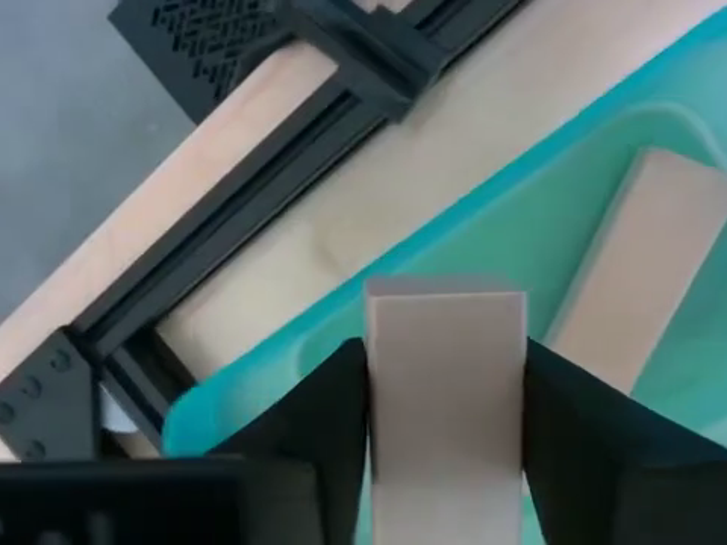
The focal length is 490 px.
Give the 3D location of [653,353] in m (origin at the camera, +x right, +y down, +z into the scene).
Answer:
(0.102, 0.028, 0.166)

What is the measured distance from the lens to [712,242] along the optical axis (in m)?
0.14

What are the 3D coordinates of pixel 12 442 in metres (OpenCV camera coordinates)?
(-0.154, 0.075, 0.222)

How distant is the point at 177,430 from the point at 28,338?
0.13 meters

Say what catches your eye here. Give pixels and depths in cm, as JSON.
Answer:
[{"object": "light wooden table", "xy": [158, 206], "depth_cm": 19.8}, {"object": "pale wood block", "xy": [444, 385], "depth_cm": 9.1}, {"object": "teal tray", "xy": [627, 105], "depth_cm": 15.4}]

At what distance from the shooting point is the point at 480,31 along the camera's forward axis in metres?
0.15

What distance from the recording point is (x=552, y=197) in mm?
165

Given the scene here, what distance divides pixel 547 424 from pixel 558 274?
0.10 meters

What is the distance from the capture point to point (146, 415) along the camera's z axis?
0.20 metres

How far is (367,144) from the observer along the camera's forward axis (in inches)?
7.00

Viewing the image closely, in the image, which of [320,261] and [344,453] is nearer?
[344,453]

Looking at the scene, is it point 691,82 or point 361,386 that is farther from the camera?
point 691,82

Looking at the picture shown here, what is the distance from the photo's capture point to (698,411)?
16.5cm

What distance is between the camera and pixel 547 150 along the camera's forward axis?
163 mm

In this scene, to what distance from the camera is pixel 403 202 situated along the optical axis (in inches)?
7.02

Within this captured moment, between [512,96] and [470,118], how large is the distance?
16mm

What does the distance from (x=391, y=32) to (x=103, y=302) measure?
0.15 m

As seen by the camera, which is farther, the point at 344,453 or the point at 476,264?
the point at 476,264
